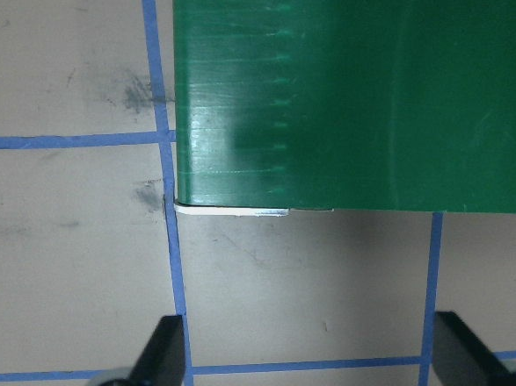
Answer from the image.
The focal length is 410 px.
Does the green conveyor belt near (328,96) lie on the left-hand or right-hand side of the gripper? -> right
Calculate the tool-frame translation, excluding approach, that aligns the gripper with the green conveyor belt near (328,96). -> right: 0.025 meters / up: 0.100 meters
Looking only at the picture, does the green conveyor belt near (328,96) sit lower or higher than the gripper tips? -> higher
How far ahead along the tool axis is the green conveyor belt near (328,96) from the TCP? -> 0.124 meters
